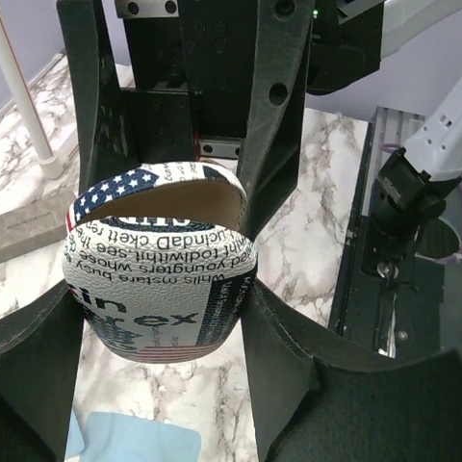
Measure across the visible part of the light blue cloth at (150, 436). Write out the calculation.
True span ≈ 13.5 cm
Endpoints: (86, 436), (200, 436)
Span in pixels = 200 - 86 = 114 px
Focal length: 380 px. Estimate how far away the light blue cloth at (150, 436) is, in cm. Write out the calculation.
Distance = focal length · true span / span in pixels = 380 · 13.5 / 114 = 45.0 cm
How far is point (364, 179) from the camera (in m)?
0.67
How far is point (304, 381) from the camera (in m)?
0.07
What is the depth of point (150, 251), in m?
0.10
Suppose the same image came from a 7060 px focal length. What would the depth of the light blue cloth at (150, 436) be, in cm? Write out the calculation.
Distance = focal length · true span / span in pixels = 7060 · 13.5 / 114 = 836.1 cm
